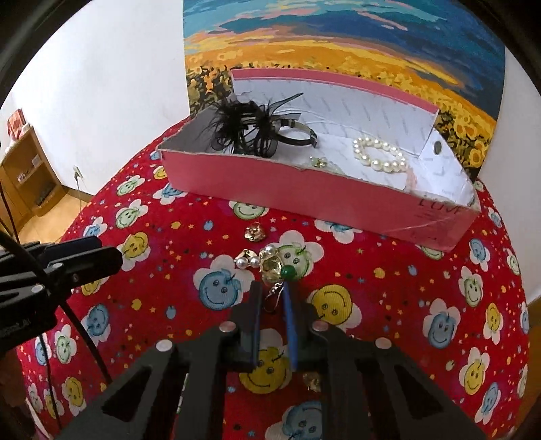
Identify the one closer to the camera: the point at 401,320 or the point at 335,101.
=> The point at 401,320.
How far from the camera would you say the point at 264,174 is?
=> About 5 inches.
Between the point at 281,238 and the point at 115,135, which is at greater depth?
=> The point at 115,135.
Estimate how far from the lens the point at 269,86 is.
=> About 9 inches.
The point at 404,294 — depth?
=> About 5 inches.
